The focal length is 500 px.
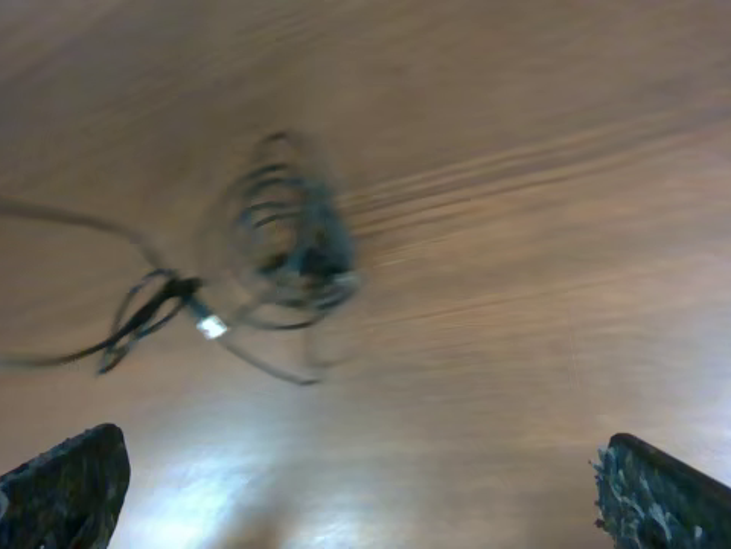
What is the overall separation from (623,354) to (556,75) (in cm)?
18.9

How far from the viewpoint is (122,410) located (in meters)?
0.52

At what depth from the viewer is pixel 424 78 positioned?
0.36 meters

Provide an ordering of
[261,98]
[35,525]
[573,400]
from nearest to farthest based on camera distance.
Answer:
[35,525]
[573,400]
[261,98]

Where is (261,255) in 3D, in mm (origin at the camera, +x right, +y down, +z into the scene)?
(-90, -16, 427)

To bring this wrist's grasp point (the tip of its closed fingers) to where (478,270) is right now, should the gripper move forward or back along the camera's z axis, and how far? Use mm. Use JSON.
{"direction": "forward", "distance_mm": 261}

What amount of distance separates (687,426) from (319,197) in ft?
1.00

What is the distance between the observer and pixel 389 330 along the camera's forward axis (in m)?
0.39

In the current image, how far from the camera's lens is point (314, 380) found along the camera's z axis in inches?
16.55

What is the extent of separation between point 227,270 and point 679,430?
14.40 inches

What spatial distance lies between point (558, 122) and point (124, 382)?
0.47 metres

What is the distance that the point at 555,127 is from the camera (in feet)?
1.07

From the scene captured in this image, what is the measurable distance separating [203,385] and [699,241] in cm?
41.6

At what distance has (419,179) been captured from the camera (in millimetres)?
366

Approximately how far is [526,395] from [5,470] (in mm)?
637

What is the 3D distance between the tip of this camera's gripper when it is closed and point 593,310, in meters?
0.28

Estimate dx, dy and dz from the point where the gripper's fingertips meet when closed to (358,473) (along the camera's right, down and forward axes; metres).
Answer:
(-0.006, 0.132, 0.319)

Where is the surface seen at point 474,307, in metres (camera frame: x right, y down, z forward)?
(0.079, 0.024, 0.360)

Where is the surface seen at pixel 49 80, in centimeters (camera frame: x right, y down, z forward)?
(-32.4, -20.0, 50.5)

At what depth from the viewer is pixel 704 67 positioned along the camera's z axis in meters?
0.29

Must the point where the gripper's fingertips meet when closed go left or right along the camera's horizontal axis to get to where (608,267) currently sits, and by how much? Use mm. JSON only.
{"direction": "right", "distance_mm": 159}

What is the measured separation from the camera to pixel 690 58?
29.3 centimetres

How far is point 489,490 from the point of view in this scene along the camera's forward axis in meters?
0.37

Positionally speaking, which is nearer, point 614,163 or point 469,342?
point 614,163

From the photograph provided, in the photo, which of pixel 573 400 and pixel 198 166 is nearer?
pixel 573 400

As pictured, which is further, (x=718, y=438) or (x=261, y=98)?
(x=261, y=98)

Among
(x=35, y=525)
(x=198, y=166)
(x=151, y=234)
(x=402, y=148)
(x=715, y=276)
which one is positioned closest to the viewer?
(x=35, y=525)
